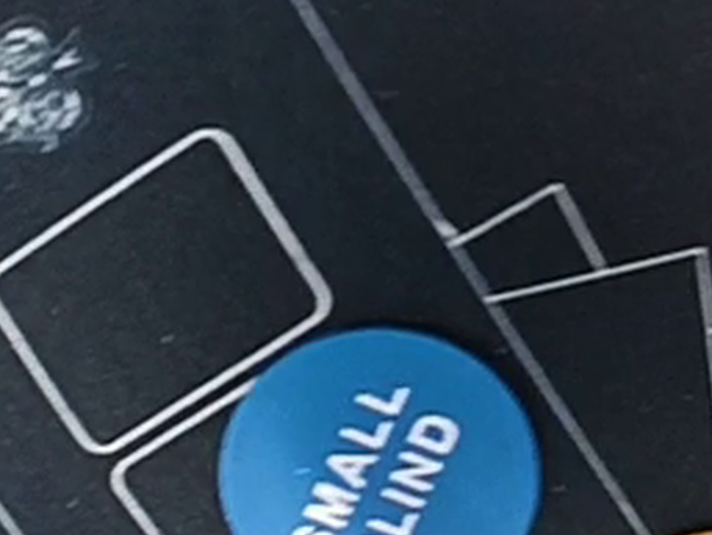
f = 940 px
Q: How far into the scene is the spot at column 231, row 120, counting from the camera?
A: approximately 0.137 m
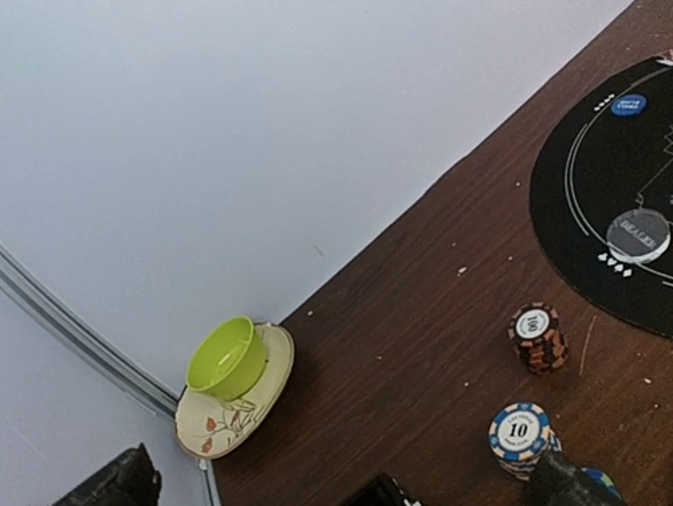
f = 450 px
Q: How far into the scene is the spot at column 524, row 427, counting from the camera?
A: approximately 0.252 m
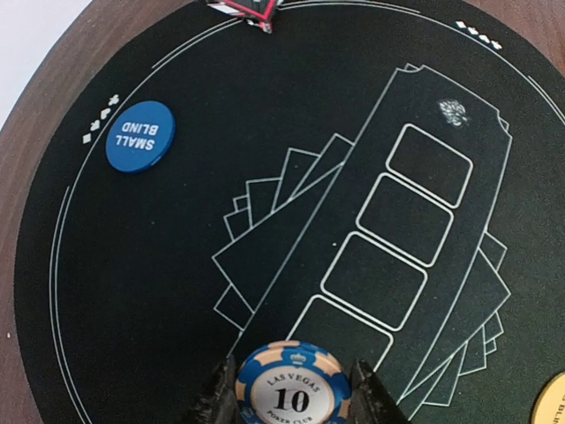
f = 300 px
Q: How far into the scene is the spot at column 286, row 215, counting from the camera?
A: approximately 0.147 m
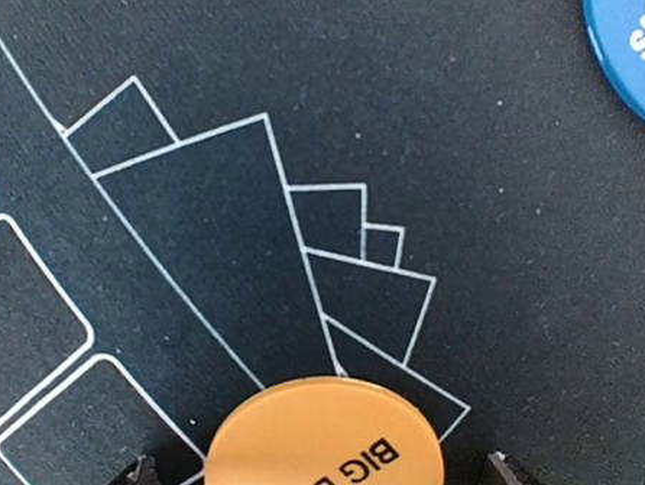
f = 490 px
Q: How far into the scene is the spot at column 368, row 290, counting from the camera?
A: approximately 0.088 m
